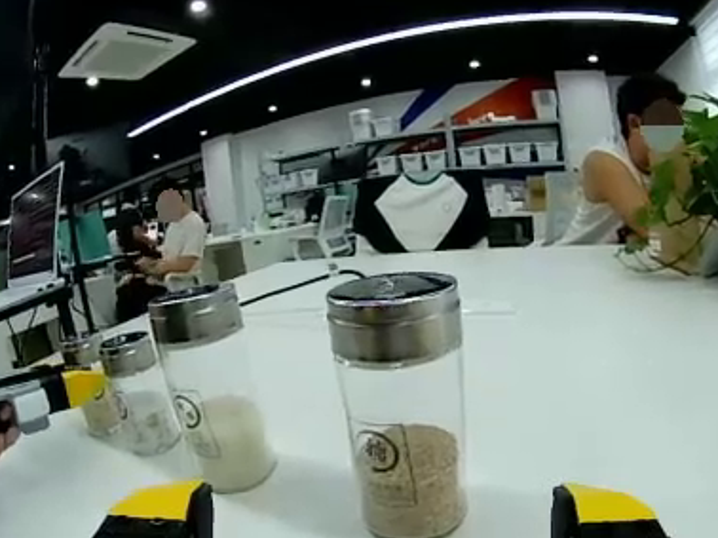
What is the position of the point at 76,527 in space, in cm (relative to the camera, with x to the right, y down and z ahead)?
(-18.3, 15.5, 16.7)

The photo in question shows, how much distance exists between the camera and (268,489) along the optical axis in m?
0.212

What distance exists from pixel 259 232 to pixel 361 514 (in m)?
3.617

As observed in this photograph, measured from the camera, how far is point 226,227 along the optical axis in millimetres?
5794

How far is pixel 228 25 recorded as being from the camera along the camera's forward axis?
300.8cm

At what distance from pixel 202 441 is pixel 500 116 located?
17.075 ft

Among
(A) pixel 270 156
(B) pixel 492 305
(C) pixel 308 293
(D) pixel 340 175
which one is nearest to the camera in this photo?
(B) pixel 492 305

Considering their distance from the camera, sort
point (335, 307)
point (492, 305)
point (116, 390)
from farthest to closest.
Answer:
point (492, 305) → point (116, 390) → point (335, 307)

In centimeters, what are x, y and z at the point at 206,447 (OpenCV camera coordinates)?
(-9.0, 10.0, 20.3)

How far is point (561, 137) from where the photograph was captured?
4226mm

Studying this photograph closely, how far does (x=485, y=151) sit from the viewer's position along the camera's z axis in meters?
4.581

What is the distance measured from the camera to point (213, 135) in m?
5.870

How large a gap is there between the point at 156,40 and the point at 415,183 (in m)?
2.588

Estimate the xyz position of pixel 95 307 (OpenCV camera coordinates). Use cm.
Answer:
(-156.1, 18.2, 200.7)

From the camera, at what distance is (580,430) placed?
0.220 m

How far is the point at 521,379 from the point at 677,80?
480.6 cm

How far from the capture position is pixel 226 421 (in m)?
0.204

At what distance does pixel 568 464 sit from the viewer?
0.190 meters

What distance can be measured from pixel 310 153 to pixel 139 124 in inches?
95.60

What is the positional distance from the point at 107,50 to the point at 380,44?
9.981 feet

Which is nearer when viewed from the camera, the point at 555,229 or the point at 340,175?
the point at 555,229

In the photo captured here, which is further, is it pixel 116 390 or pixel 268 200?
pixel 268 200

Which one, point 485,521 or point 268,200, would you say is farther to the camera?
point 268,200
